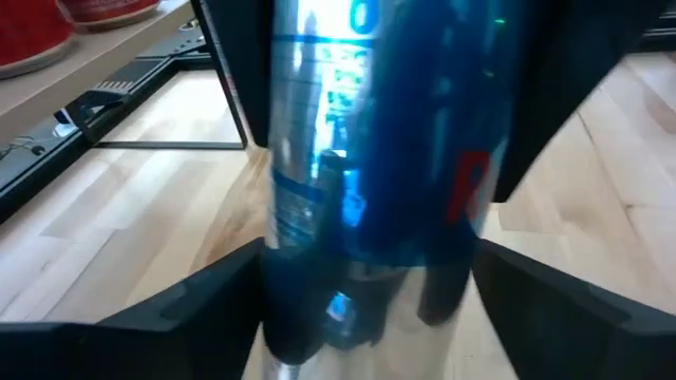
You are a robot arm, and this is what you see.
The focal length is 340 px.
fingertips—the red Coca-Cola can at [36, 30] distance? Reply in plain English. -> 8.5in.
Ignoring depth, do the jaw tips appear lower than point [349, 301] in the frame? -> No.
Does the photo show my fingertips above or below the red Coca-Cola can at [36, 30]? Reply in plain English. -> In the photo, the fingertips are below the red Coca-Cola can at [36, 30].
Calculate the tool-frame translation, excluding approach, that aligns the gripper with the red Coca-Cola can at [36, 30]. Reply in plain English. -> Move 6.8in left and 3.0in up.
